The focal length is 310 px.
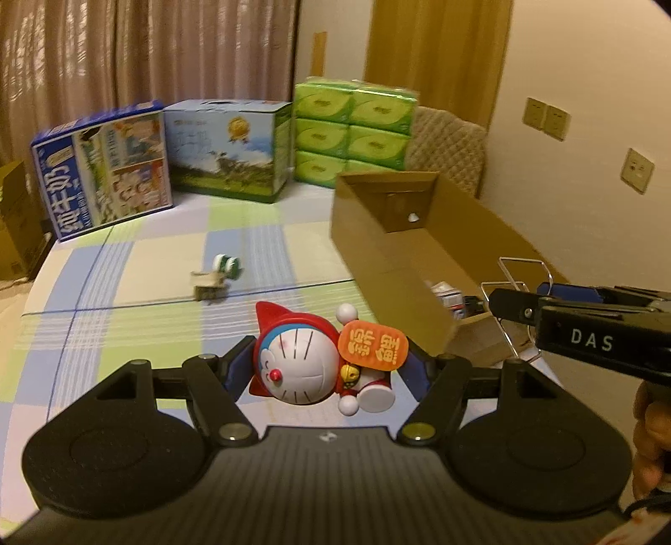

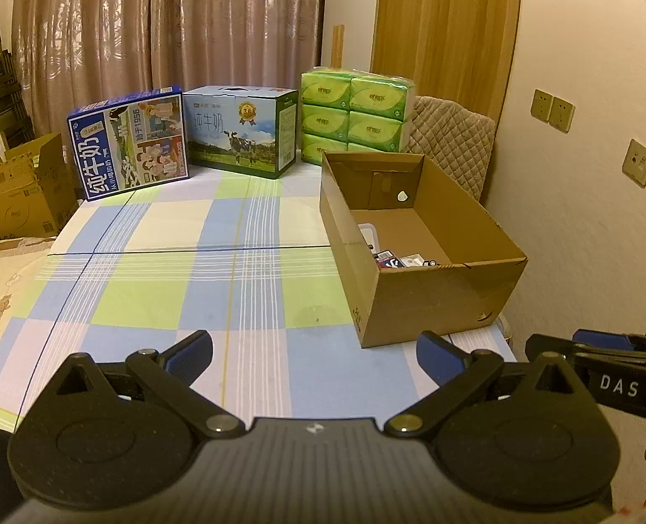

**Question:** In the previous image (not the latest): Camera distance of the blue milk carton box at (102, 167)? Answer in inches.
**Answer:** 18.4

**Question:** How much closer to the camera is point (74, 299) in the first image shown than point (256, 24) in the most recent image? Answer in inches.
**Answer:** 32.5

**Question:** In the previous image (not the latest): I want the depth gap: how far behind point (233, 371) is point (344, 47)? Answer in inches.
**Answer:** 26.8

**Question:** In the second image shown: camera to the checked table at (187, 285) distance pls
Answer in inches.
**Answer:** 17.9

